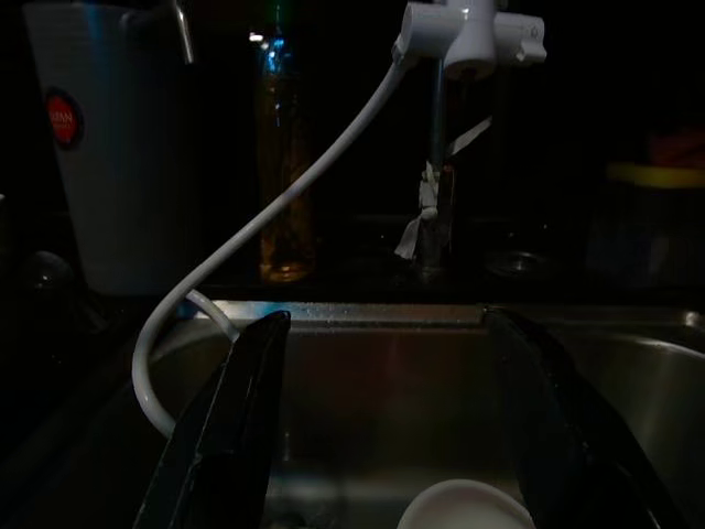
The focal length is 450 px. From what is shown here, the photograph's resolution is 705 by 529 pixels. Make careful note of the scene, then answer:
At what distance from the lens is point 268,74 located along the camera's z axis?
0.411m

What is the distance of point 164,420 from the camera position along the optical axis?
10.70 inches

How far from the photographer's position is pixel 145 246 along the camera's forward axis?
39.8cm

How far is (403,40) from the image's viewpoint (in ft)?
0.893

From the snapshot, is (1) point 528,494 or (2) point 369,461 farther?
(2) point 369,461

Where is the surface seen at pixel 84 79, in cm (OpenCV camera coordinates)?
(-20.7, -13.5, 34.6)

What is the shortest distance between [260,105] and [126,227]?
0.163 m

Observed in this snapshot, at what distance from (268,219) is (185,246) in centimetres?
9.3

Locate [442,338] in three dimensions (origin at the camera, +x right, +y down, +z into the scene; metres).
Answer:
(0.087, 0.081, 0.432)

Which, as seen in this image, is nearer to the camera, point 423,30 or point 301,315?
point 423,30

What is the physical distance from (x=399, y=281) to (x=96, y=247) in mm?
286

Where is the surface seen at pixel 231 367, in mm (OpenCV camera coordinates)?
(-22, 20, 81)

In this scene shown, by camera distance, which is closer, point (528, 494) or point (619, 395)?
point (528, 494)

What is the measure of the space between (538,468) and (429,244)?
0.382 metres

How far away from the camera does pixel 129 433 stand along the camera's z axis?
32.3cm

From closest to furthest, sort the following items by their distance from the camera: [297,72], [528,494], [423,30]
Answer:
[528,494] → [423,30] → [297,72]

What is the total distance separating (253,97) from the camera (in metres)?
0.451

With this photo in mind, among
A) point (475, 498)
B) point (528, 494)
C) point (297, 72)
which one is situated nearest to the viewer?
point (528, 494)

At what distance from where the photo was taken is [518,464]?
8.7 cm

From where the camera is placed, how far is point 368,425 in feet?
1.468

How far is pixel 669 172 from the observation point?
1.403 ft

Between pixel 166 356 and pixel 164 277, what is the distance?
0.073 m

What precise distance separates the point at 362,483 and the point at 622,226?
37.4 centimetres
